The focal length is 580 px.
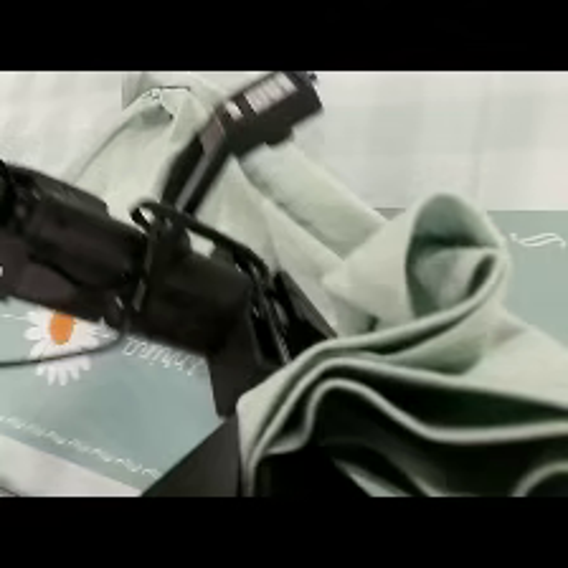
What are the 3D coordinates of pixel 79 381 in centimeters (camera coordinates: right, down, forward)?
(-16.8, 6.6, 58.7)

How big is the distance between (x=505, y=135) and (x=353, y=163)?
10.8cm

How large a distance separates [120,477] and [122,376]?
0.308ft

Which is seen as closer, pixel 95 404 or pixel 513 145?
pixel 513 145

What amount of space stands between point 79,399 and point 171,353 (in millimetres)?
125

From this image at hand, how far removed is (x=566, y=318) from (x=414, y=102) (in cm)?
18.8

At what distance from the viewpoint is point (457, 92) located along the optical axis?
0.411 metres

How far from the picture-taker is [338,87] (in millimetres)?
463

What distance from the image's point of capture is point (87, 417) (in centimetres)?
57.4

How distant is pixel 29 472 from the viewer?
61.0 cm

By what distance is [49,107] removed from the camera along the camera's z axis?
2.199 feet

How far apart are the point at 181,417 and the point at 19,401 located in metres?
0.228

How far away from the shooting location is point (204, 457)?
150 mm

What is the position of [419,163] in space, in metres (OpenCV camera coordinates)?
(0.125, -0.110, 0.420)

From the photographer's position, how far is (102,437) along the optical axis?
55.9 centimetres

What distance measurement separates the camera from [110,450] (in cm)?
55.1

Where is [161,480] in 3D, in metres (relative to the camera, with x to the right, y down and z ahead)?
(-0.021, 0.039, 0.140)

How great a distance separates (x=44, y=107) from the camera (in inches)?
26.63

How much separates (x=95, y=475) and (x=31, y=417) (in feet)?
0.374

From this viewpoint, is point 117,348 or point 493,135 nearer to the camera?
point 493,135

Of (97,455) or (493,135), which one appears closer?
(493,135)
